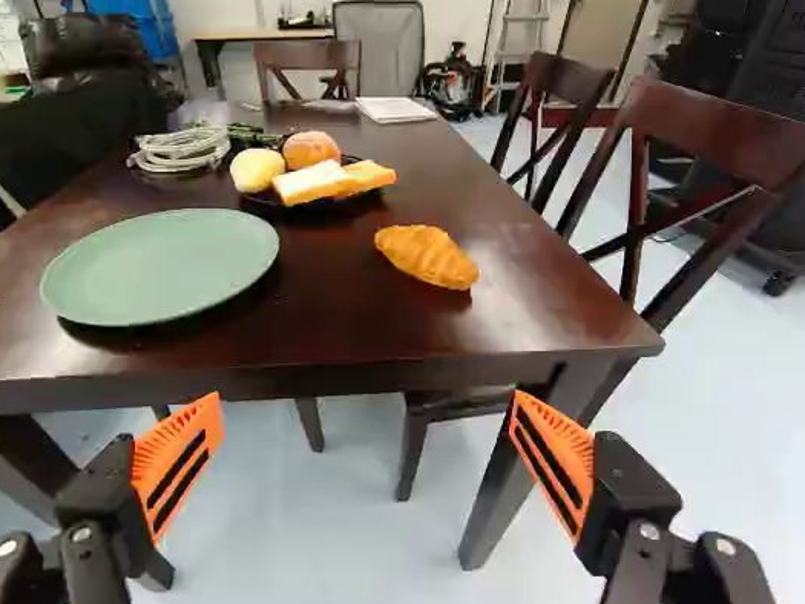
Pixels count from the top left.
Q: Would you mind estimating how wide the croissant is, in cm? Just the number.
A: 6.5
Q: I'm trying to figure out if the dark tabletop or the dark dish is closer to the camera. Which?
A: dark tabletop
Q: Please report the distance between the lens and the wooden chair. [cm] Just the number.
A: 51.6
